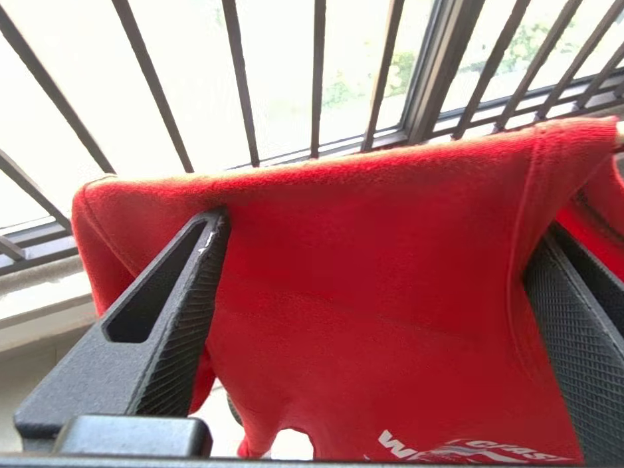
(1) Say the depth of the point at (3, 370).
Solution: ~1171 mm
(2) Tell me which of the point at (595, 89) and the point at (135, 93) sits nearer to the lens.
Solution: the point at (135, 93)
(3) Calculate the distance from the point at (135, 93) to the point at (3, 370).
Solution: ~903 mm
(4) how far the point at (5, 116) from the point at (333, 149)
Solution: ~614 mm
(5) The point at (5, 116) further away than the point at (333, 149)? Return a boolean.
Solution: false
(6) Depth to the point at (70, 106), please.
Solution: ~691 mm
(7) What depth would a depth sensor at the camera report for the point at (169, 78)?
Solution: ~728 mm
